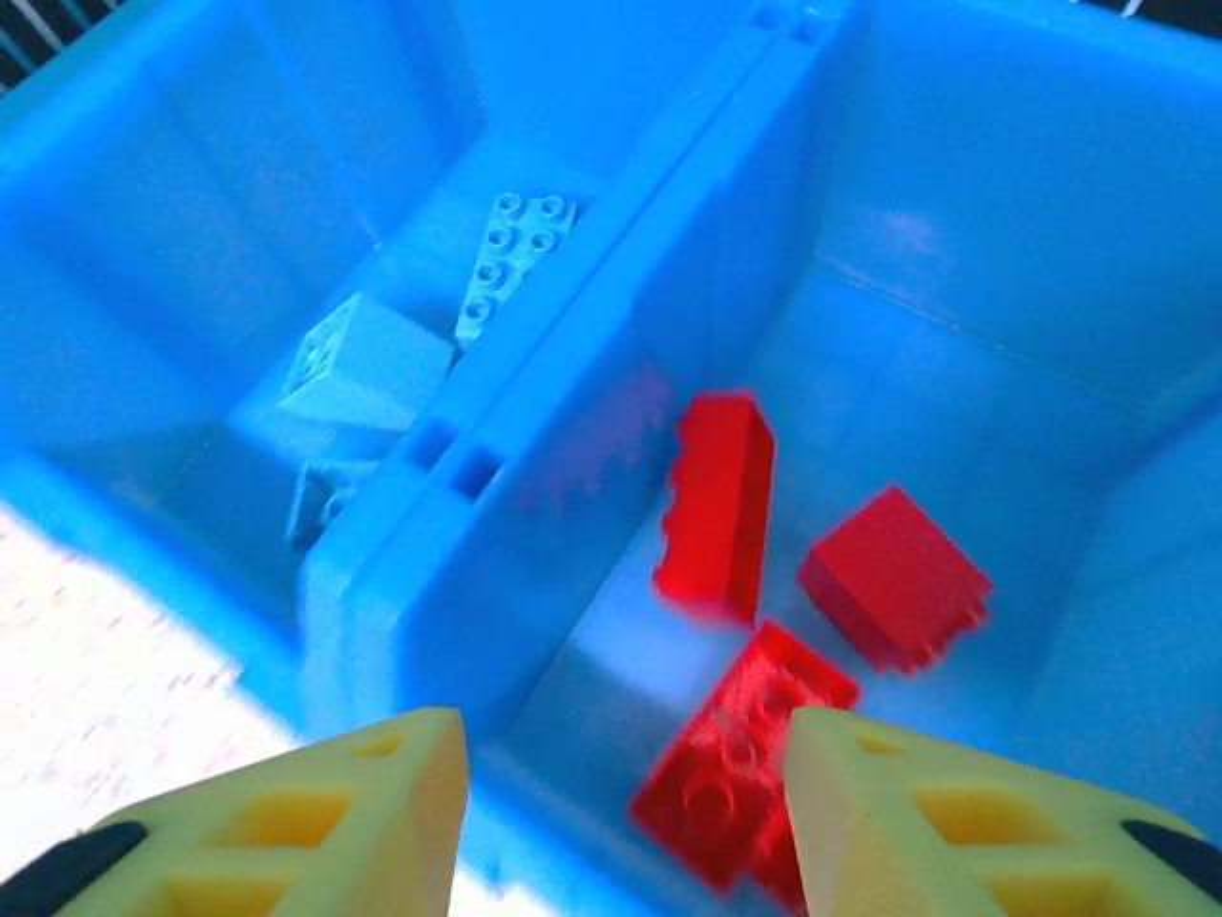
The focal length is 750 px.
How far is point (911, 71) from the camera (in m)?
0.20
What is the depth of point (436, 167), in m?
0.31
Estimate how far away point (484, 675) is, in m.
0.18
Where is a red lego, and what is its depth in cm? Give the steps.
Location: (888, 577)
Edges: (841, 526), (948, 642)
Apparent size = √((948 − 841)² + (642 − 526)²) = 158 px
Real size ≈ 4.2 cm
Depth = focal length × real size ÷ apparent size = 750 × 4.2 ÷ 158 = 19.9 cm
